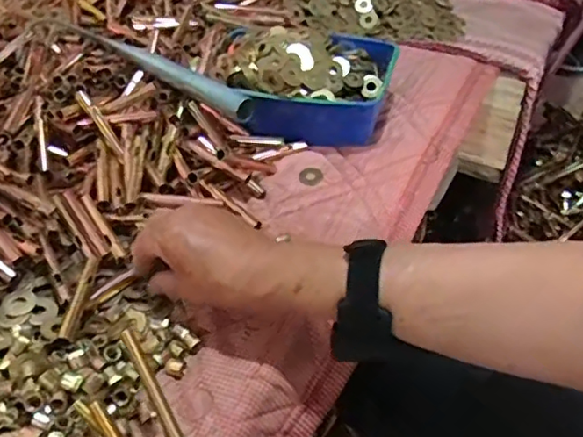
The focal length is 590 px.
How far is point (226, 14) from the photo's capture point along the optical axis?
32.69 inches

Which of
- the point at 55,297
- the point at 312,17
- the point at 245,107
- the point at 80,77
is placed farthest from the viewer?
the point at 312,17

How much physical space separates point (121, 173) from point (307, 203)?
179mm

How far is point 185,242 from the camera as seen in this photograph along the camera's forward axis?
1.358ft

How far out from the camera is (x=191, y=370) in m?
0.434

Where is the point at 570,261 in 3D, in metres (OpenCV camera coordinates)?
(0.157, 0.024, 0.329)

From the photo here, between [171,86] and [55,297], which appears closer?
[55,297]

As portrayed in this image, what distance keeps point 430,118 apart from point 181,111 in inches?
10.95

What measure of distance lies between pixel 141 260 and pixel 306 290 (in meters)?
0.148

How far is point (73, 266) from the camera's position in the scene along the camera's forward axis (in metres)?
0.505

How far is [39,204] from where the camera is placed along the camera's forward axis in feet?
1.659

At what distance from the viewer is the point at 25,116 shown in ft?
1.897

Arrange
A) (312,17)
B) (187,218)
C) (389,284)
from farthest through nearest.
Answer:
(312,17) > (187,218) > (389,284)

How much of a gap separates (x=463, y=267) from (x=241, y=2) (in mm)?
634

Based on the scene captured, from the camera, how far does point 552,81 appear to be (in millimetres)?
1727

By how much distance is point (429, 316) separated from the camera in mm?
360

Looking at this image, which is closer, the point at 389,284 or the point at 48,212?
the point at 389,284

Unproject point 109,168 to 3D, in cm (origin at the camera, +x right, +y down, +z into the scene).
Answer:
(-17.6, -4.9, 56.7)

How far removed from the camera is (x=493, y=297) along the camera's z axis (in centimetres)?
33.8

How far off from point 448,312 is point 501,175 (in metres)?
0.556

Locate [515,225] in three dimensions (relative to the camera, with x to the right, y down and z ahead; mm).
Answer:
(417, 12, 1091)

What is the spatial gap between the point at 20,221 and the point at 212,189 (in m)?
0.170

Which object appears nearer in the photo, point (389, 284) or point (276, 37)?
point (389, 284)
